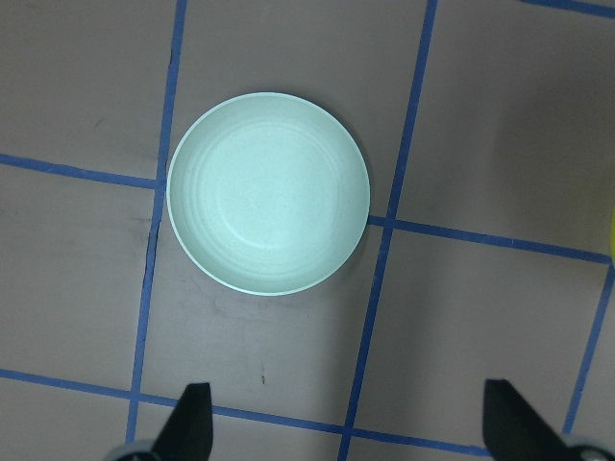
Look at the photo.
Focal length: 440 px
the spot at pixel (585,103) depth from viewpoint: 44.6 cm.
the spot at pixel (130,151)–the spot at pixel (595,114) distance: 47.5 cm.
the spot at pixel (89,30) depth estimate: 44.2 cm.
lens-to-spot at pixel (130,151) distance: 45.9 cm.
the spot at pixel (203,277) distance from lens: 47.7 cm.
camera-to-spot at pixel (595,114) distance: 44.7 cm.
camera depth of the spot at pixel (116,181): 46.3 cm.
line length the spot at pixel (89,30) to the spot at pixel (585,103): 50.2 cm.
